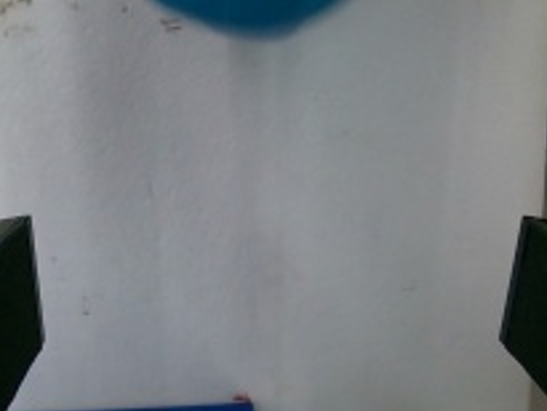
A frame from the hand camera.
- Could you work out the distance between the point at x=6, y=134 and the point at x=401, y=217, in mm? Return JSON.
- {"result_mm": 191}
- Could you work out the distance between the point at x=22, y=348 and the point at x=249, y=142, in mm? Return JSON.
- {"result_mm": 188}
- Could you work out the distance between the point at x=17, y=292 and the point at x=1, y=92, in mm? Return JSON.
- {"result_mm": 199}
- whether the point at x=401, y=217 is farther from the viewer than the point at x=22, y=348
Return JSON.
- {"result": true}
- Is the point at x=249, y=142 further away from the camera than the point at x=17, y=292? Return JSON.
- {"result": true}
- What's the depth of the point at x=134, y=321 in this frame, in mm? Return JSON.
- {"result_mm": 288}
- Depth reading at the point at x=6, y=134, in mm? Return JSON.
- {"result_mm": 264}
